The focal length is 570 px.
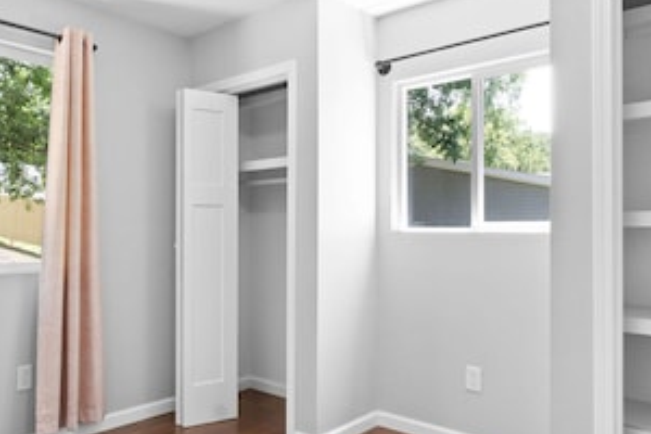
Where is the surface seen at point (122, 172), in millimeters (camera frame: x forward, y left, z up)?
(3325, 1249, 272)

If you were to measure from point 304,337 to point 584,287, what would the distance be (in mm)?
1380

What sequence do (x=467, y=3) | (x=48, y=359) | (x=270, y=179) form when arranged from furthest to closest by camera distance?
1. (x=270, y=179)
2. (x=467, y=3)
3. (x=48, y=359)

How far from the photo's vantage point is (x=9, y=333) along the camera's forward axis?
273 cm

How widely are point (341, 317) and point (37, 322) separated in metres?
1.65

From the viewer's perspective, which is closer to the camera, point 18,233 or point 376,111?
point 18,233

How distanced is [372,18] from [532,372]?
7.04 ft

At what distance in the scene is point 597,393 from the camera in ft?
7.40

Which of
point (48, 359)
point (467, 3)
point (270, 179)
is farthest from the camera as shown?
point (270, 179)

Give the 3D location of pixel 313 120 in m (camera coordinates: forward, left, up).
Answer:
(3.11, 0.09, 0.52)

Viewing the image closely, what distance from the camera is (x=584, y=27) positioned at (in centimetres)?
233

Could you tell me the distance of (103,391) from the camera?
3094mm

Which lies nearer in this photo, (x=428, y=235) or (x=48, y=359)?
(x=48, y=359)

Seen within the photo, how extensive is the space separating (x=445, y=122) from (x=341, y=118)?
1.99 ft

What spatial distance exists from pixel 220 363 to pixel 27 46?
2177mm

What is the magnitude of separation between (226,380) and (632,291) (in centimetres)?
222

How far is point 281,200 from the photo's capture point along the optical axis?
160 inches

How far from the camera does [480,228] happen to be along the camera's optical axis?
10.7 feet

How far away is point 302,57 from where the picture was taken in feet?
10.4

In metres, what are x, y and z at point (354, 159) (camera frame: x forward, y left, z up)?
(3.35, -0.14, 0.33)

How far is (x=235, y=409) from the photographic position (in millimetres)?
3607

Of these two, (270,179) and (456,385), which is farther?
(270,179)

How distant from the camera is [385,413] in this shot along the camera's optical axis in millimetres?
3512
